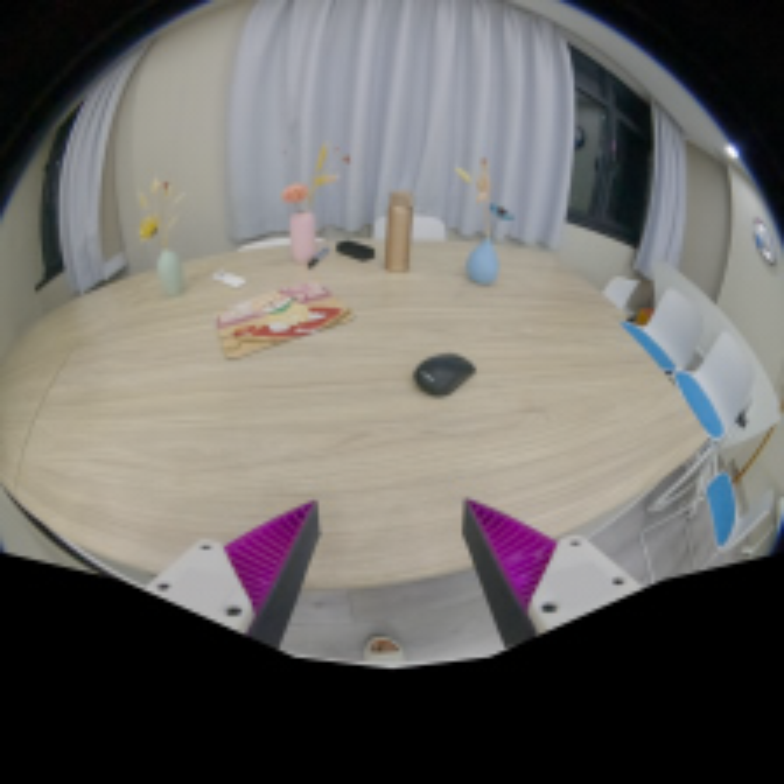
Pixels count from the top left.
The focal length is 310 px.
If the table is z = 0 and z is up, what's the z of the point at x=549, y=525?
The point at x=549, y=525 is 0 cm above the table.
